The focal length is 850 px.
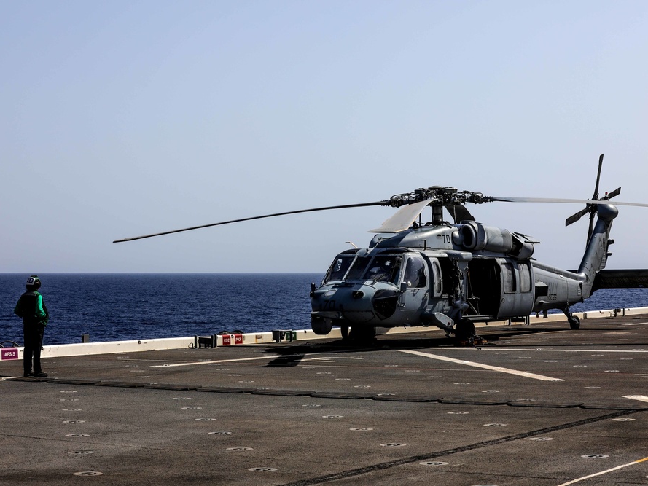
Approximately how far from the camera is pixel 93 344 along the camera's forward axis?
84.7 feet

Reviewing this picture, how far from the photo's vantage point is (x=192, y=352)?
25918mm

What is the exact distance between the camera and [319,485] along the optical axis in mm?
8025

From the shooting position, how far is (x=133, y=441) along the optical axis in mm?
10559

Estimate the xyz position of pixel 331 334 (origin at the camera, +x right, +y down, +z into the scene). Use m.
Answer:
(0.28, 3.47, 32.44)

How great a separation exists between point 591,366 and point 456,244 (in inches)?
353

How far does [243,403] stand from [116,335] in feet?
217

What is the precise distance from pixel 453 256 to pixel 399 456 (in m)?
18.3

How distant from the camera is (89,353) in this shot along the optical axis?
82.9ft

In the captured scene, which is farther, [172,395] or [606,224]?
[606,224]

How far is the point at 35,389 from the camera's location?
53.7 ft

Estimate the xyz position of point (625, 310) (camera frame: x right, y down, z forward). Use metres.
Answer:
(17.48, 3.89, 49.11)

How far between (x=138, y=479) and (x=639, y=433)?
239 inches

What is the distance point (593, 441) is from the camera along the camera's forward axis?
9.98m

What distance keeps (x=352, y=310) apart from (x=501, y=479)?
16210mm

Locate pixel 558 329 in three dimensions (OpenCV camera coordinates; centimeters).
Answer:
(996, 368, 3592)

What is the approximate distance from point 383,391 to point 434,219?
13787mm

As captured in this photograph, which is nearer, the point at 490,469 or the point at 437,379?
the point at 490,469

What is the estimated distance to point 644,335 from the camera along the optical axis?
101 ft

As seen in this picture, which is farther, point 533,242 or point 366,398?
point 533,242

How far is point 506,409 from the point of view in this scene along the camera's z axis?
12.9m

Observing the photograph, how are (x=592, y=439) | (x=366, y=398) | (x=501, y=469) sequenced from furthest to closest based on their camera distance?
(x=366, y=398) → (x=592, y=439) → (x=501, y=469)

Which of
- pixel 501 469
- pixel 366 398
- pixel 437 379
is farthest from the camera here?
pixel 437 379
